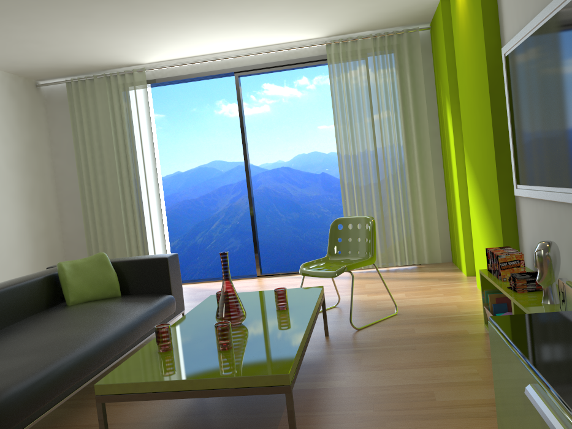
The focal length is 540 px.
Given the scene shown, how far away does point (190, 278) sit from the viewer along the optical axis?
1238 cm

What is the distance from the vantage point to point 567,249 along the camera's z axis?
271cm

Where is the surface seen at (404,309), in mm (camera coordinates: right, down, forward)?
(925, 740, 4256)

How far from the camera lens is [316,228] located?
1255 centimetres

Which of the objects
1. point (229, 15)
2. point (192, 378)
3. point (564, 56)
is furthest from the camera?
point (229, 15)

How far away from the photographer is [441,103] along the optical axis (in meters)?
5.71

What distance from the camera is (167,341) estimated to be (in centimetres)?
259

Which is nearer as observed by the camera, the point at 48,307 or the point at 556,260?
the point at 556,260

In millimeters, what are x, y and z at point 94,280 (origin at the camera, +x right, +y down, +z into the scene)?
(-1405, 484, 4003)

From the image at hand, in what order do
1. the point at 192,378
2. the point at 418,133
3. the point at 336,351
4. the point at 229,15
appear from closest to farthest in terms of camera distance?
the point at 192,378
the point at 336,351
the point at 229,15
the point at 418,133

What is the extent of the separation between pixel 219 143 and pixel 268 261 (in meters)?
2.97

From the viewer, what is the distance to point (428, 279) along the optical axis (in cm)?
527

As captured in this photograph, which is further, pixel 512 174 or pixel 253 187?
pixel 253 187

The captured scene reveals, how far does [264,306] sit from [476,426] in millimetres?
1456

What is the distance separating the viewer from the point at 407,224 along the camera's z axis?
6.03 m

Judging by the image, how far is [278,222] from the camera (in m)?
12.6

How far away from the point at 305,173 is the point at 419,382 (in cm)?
988

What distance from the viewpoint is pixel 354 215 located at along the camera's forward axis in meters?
6.11

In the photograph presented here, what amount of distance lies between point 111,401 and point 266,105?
10.7 m

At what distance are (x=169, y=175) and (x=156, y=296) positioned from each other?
846 centimetres

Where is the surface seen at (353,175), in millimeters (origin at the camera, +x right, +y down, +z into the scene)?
(753, -434, 6059)

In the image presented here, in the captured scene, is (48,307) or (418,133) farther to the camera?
(418,133)

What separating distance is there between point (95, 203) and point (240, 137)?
6.31m
